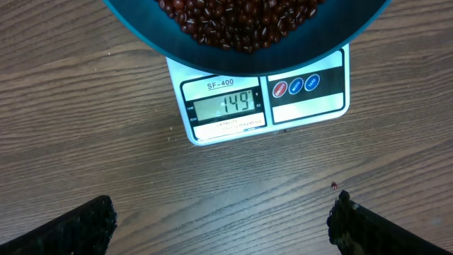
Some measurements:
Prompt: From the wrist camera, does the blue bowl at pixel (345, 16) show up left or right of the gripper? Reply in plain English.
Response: Relative to my fingers, the blue bowl at pixel (345, 16) is on my right.

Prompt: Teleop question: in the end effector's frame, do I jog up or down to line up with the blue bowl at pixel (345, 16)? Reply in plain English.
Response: In the tool frame, the vertical direction toward the blue bowl at pixel (345, 16) is up.

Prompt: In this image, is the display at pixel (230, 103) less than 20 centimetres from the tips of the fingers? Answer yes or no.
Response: yes

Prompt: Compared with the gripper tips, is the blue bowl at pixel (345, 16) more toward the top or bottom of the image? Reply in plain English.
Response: The blue bowl at pixel (345, 16) is nearer the top of the image than the gripper tips.

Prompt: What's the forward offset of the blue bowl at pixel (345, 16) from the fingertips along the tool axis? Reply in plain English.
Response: The blue bowl at pixel (345, 16) lies ahead of the gripper tips, along the gripper axis, by 7.8 centimetres.

